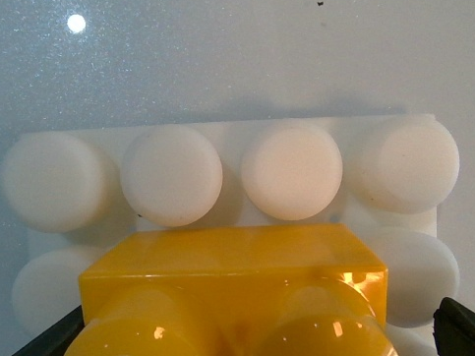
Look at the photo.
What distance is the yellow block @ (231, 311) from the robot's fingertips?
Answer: Approximately 0.030 meters
